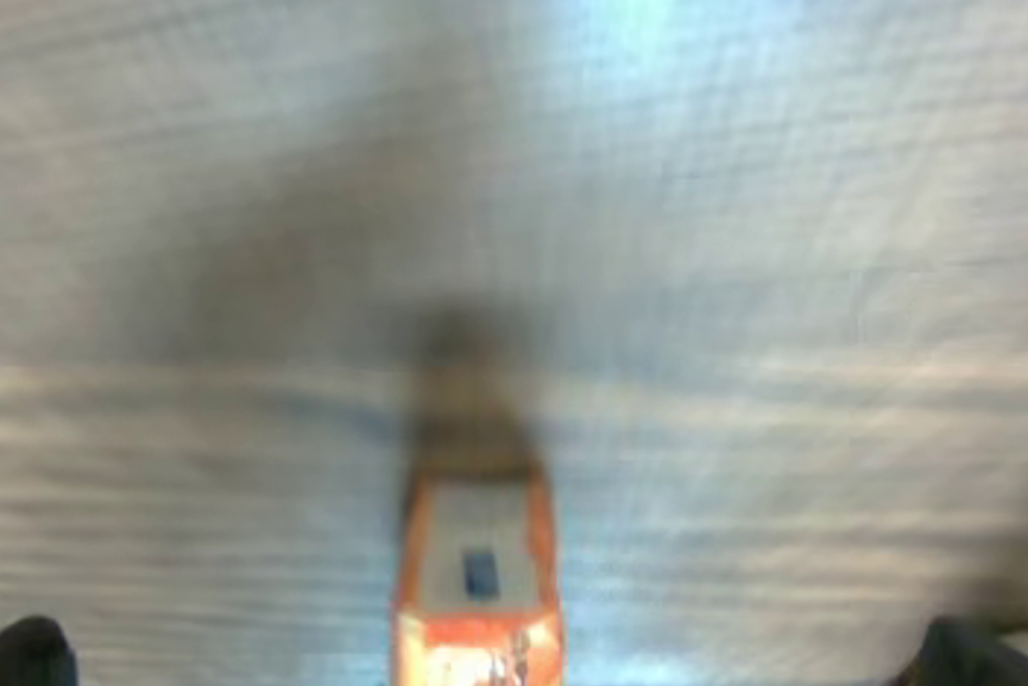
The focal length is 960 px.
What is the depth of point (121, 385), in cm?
18.3
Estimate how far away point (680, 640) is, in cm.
19.6
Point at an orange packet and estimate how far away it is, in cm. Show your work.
Location: (478, 666)
Edges: (393, 665), (560, 665)
Size in the image = 560 - 393 = 167 px
Actual size ≈ 2.5 cm
Depth = focal length × actual size / size in the image = 960 × 2.5 / 167 = 14.4 cm
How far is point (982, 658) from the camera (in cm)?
7.9
